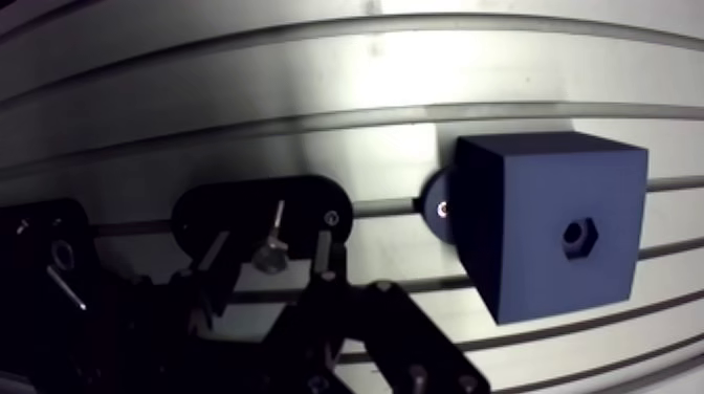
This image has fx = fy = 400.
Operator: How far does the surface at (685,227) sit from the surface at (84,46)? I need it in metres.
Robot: ~0.429 m
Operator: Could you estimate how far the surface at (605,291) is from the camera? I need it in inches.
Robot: ~6.1 in
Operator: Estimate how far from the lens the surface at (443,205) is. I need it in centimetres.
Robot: ~20.9 cm
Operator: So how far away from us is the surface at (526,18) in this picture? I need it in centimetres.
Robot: ~19.3 cm
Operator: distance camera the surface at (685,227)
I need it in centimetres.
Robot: ~21.9 cm
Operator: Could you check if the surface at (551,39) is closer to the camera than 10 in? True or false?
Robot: true
